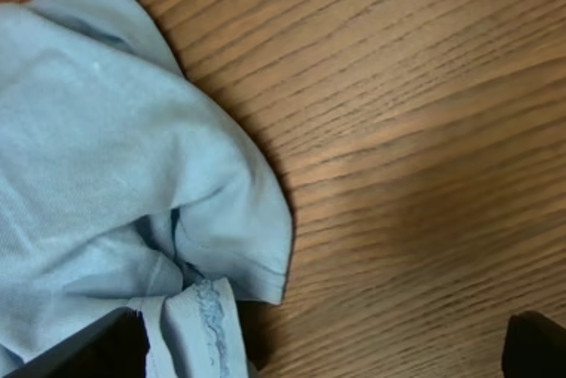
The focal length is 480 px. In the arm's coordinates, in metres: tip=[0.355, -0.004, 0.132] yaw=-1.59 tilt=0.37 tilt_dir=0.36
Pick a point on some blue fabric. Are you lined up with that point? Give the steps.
Blue fabric: at (76, 198)
Spot straight below the gripper: (366, 206)
Offset right in the image ≈ -0.122 m
Offset up in the image ≈ 0.007 m
Image right, in the arm's axes = (cos(yaw), sin(yaw)) = (cos(-1.59), sin(-1.59)) = (-0.019, -1.000)
Image up, in the arm's axes = (-sin(yaw), cos(yaw)) = (1.000, -0.019)
Move = offset right × image right + offset up × image up = -0.122 × (-0.019, -1.000) + 0.007 × (1.000, -0.019) = (0.009, 0.122) m
New position = tip + move = (0.355, -0.004) + (0.009, 0.122) = (0.364, 0.118) m
Distance to move = √(0.009² + 0.122²) = 0.122 m
Lined up (within 0.02 m)? 0.122 ≥ 0.02, so no
